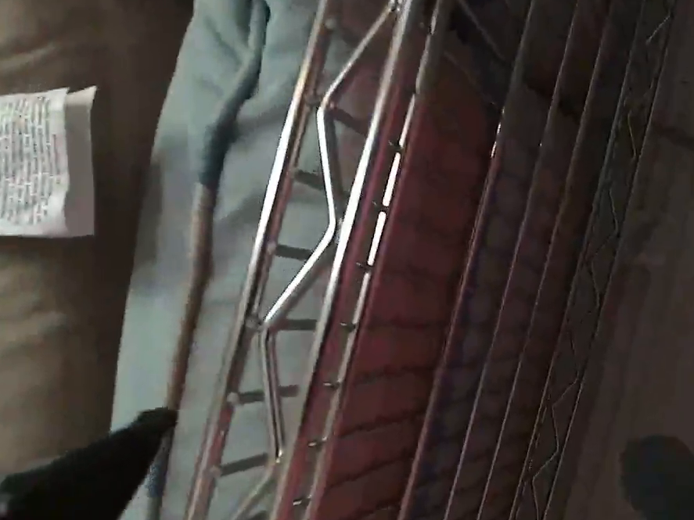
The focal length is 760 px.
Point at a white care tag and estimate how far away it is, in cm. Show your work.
Location: (16, 176)
Opposite edges: (14, 95), (14, 235)
Size in the image = 235 - 95 = 140 px
Physical size ≈ 4.8 cm
Depth = focal length · physical size / size in the image = 760 · 4.8 / 140 = 26.1 cm
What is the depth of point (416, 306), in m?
0.298
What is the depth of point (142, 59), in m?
0.306
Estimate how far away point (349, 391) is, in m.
0.246
